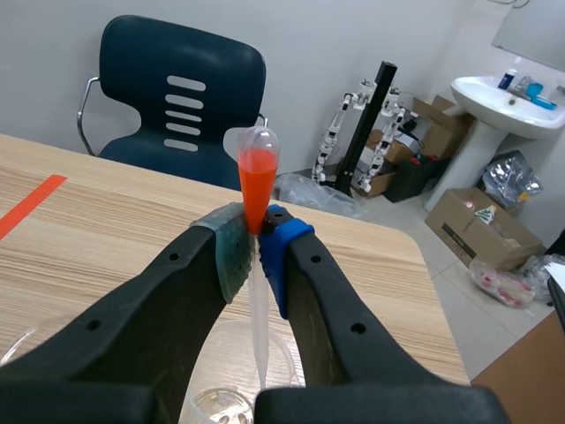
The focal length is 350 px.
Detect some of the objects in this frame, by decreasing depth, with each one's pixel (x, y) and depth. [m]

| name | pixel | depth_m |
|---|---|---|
| cardboard box | [446, 133] | 1.983 |
| cardboard box | [380, 184] | 1.967 |
| cardboard box | [398, 152] | 1.943 |
| blue bottle | [509, 75] | 1.835 |
| clear plastic bag | [509, 179] | 1.825 |
| mirror | [534, 30] | 1.742 |
| white sink | [481, 96] | 1.716 |
| clear plastic bag | [297, 189] | 1.665 |
| clear plastic bag | [534, 271] | 1.626 |
| clear plastic bag | [513, 291] | 1.540 |
| cardboard box | [505, 244] | 1.528 |
| dark blue chair | [188, 87] | 1.001 |
| red tape strip | [8, 222] | 0.382 |
| clear plastic cup | [224, 382] | 0.307 |

